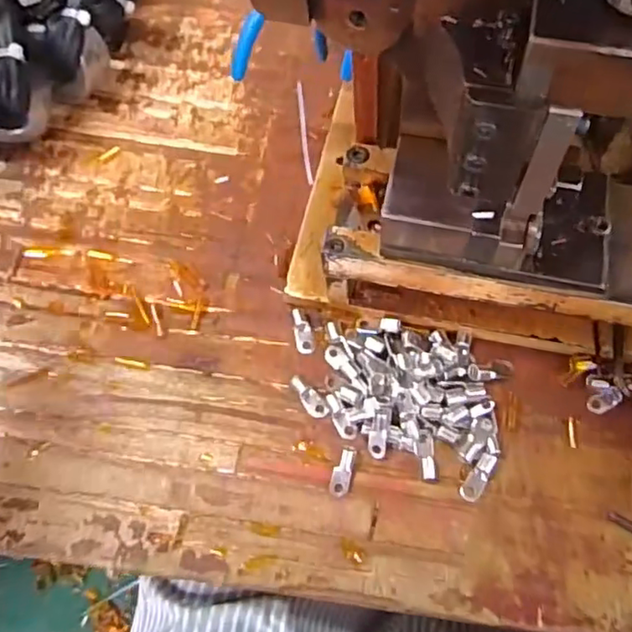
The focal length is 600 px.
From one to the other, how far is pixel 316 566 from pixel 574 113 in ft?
0.94

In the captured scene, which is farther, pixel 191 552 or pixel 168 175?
pixel 168 175

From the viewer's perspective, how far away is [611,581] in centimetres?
34.2

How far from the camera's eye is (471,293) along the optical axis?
0.36 m

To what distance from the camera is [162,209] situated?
0.48m

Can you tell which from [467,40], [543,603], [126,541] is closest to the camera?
[467,40]

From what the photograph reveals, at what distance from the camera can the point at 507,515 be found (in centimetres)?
36.6

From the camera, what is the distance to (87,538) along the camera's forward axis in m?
0.39

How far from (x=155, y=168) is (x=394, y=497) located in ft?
1.04

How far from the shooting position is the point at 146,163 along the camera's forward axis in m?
0.50

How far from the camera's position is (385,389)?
0.40m

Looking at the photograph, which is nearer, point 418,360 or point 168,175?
point 418,360

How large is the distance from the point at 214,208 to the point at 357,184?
0.457 ft

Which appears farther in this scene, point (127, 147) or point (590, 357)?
point (127, 147)

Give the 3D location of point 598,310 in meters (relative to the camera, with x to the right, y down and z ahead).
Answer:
(0.168, -0.003, 0.345)

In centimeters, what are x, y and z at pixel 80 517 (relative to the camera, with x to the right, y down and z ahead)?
(-14.6, 12.6, 39.0)

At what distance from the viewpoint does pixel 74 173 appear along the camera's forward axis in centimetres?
50.5

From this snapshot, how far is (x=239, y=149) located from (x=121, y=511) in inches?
11.42

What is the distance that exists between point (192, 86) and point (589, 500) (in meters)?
0.46

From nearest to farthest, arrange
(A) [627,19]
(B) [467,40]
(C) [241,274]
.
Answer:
(A) [627,19]
(B) [467,40]
(C) [241,274]

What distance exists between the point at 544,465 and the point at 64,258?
1.228 ft

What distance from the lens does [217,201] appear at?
19.04 inches

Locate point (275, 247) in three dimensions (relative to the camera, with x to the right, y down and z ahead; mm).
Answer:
(-30, -52, 462)
